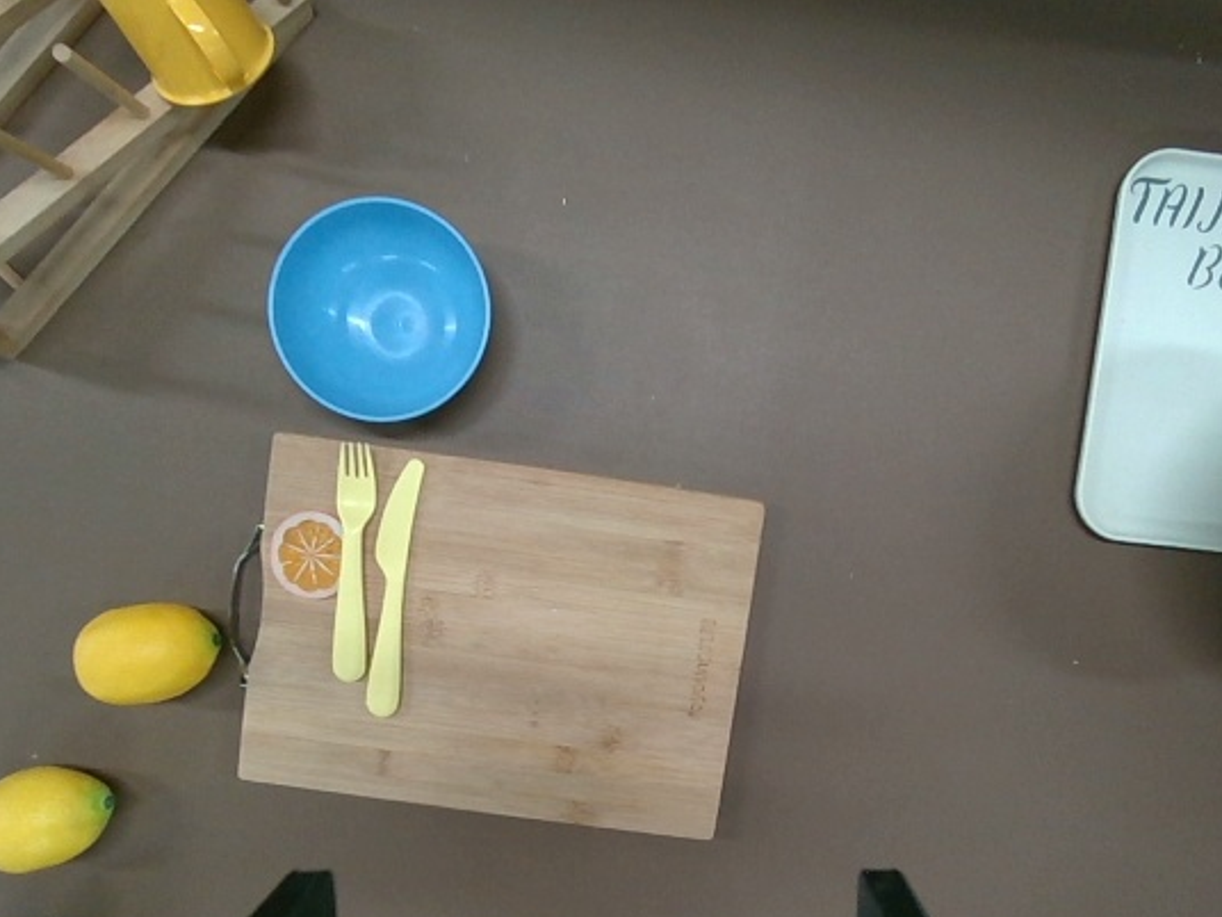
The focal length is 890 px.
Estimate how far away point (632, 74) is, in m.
0.578
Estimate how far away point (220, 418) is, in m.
0.589
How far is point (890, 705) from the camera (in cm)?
62.3
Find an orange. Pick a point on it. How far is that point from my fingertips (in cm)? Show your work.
Where the fingertips would meet: at (599, 888), depth ≈ 16.4 cm
Orange: at (311, 534), depth ≈ 58.1 cm
Ahead = object depth - fingertip depth = 58.1 - 16.4 = 41.7 cm
Right of the fingertips ≈ -21.7 cm
Down from the fingertips ≈ -7.5 cm
Distance = √(ahead² + right² + down²) = √(41.7² + (-21.7)² + (-7.5)²) = 47.6 cm
